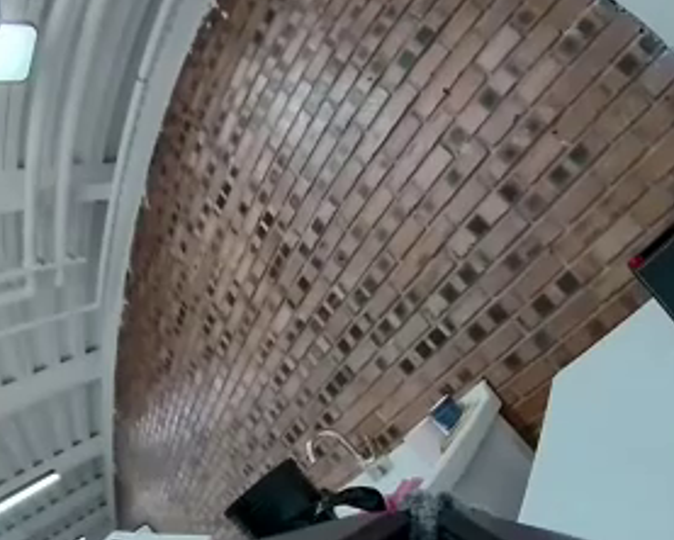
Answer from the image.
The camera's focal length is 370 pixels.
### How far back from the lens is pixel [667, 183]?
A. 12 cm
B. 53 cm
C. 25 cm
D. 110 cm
B

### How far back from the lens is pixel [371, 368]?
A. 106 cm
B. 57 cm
A

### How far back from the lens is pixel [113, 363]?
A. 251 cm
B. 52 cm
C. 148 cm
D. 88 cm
A

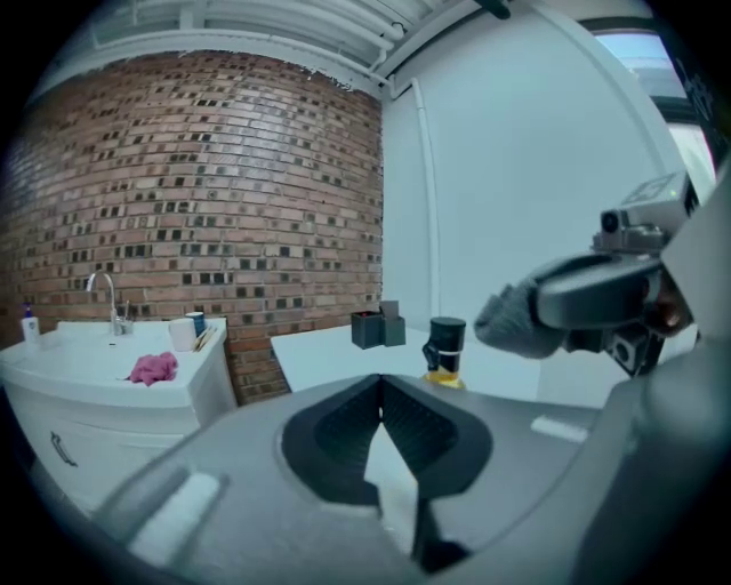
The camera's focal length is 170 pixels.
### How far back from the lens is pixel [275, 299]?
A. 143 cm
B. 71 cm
B

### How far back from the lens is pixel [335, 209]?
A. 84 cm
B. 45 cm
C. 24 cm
A

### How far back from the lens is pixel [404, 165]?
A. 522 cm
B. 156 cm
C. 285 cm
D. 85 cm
D

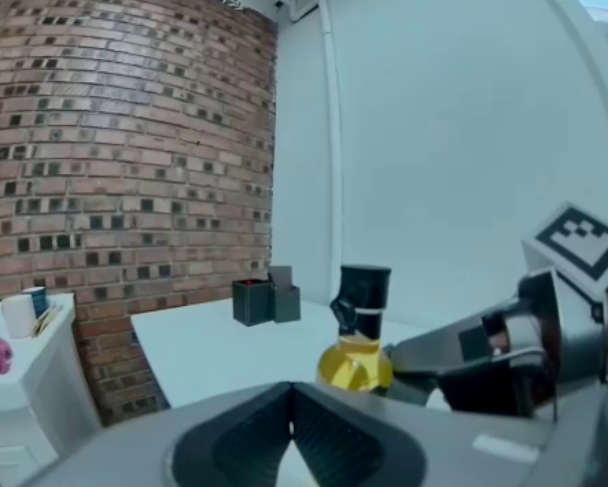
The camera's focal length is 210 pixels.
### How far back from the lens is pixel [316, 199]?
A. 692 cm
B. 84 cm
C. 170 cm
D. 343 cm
B

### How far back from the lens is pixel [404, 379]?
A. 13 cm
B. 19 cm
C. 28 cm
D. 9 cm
A

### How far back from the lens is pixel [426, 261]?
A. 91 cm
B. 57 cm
B

